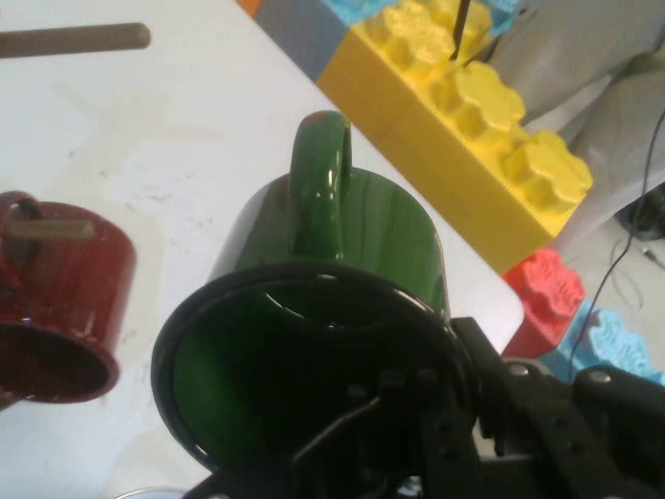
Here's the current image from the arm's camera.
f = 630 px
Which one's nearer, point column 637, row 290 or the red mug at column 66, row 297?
The red mug at column 66, row 297

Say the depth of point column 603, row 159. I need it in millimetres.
1014 millimetres

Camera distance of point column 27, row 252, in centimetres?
35.5 centimetres

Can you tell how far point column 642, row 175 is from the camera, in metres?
0.986 metres

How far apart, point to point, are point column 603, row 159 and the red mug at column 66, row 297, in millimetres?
896 millimetres

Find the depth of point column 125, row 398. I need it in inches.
18.0 inches

